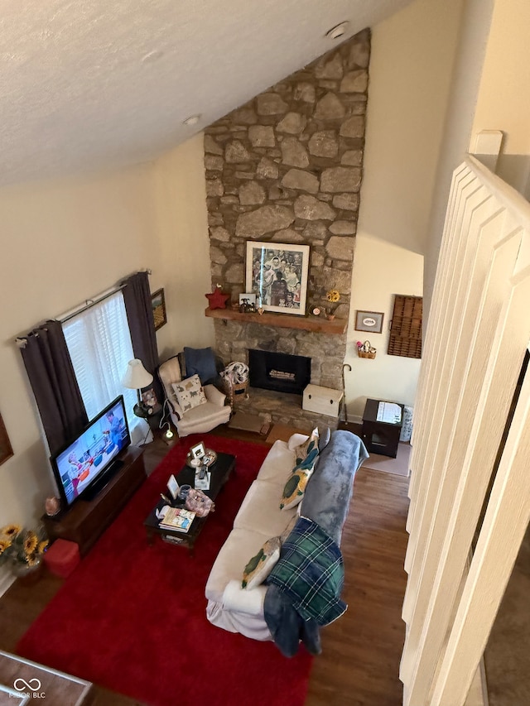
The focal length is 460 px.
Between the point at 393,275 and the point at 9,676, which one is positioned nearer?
the point at 9,676

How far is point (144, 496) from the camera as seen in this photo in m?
4.45

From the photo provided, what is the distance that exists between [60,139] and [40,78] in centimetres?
96

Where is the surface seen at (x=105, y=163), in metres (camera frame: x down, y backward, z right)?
(-1.51, -3.68, -1.27)

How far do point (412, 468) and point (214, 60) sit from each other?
217 cm

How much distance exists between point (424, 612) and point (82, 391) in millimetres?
3780

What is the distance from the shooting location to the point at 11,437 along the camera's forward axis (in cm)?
348

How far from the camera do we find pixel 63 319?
3754 mm

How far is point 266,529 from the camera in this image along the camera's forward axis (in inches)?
143

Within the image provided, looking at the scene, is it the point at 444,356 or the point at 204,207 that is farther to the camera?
the point at 204,207

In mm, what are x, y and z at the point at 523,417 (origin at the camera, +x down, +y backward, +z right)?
(67, -476, 266)

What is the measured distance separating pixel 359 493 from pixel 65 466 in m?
2.68

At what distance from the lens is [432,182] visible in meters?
4.22

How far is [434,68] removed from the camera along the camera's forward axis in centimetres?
384

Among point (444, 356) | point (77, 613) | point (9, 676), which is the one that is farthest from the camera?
point (77, 613)

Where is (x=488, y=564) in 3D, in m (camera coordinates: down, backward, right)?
(0.26, -0.57, 0.28)

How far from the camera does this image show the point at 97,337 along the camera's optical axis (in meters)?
4.23

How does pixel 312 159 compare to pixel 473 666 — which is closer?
pixel 473 666

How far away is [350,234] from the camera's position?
15.1ft

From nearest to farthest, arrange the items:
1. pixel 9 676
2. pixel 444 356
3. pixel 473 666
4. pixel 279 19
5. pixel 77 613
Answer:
pixel 473 666 < pixel 444 356 < pixel 279 19 < pixel 9 676 < pixel 77 613

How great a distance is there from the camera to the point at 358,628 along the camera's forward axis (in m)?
3.32

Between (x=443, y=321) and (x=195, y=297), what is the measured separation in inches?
178

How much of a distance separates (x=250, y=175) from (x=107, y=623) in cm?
410
